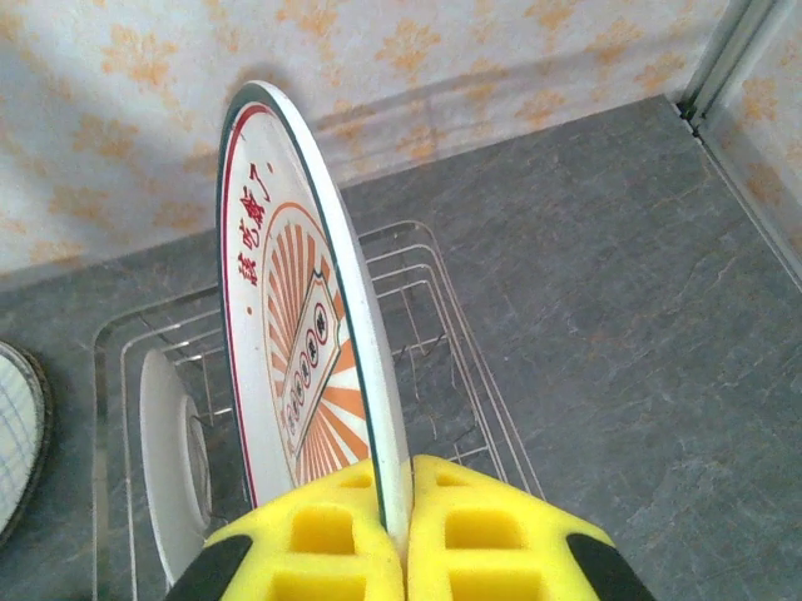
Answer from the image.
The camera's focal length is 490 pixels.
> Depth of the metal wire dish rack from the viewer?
0.466 metres.
